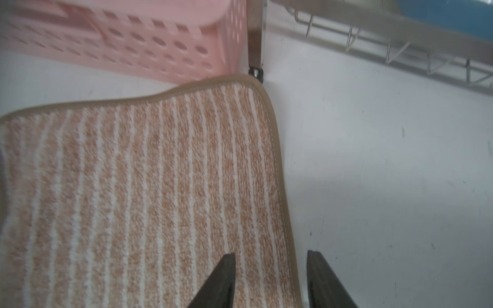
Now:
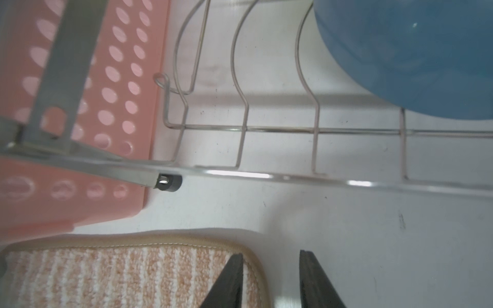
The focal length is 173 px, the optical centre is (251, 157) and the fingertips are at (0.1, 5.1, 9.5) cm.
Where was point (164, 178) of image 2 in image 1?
[256, 72]
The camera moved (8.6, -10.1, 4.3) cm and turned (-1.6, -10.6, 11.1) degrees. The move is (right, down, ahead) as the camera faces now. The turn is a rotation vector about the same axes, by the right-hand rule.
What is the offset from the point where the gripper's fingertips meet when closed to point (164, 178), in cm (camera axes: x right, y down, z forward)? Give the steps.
In image 1: (256, 72)
Lens distortion: small
Without the rotation = (256, 72) rotated by (1.6, 10.6, -11.1) degrees = (271, 62)
Disparity in y = 62 - 178 = -116 px
Pixels from centre = 62 - 157 = -95 px
Depth = (focal length * move down - pixels from centre * move ahead) / disparity = (173 * (-10.1) - (-95) * 4.3) / (-116) = (-1747.3 - (-408.5)) / (-116) = -1338.8 / (-116) = 11.5 cm
Right of the camera = (x - centre x) * depth / focal length = (164 - 251) * 11.5 / 173 = -5.8 cm
Down from the camera = (y - centre y) * depth / focal length = (178 - 157) * 11.5 / 173 = 1.4 cm
From the fingertips = (right, down, depth) - fingertips = (-5.8, 1.4, 11.5) - (0.1, 5.1, 9.5) = (-5.9, -3.7, 2.0) cm
Between the fingers? no
